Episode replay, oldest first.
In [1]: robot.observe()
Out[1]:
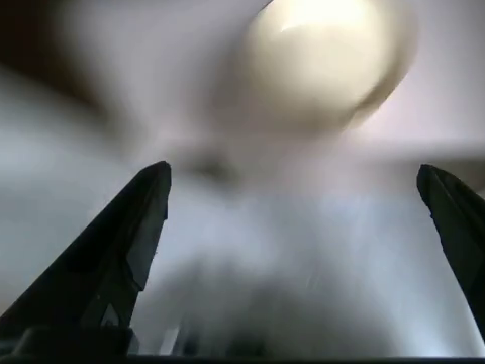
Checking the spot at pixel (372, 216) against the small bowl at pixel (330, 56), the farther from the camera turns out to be the spot at pixel (372, 216).
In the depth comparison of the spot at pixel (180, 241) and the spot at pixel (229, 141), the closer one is the spot at pixel (229, 141).
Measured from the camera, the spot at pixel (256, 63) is 34.0 centimetres away.
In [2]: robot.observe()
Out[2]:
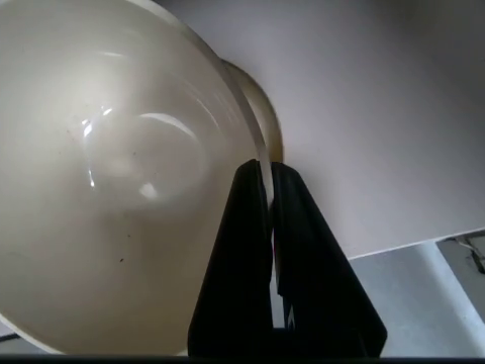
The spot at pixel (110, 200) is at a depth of 18.8 centimetres.
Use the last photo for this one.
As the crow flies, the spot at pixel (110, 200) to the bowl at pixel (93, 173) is 1.8 centimetres.
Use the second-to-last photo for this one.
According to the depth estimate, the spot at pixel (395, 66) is 29.3 centimetres from the camera.
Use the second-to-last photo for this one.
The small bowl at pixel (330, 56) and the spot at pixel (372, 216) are 39.9 centimetres apart.
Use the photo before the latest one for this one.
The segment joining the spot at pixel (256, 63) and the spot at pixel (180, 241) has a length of 51.0 centimetres.
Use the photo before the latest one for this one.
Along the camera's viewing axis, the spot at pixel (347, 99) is 30.6 centimetres out.
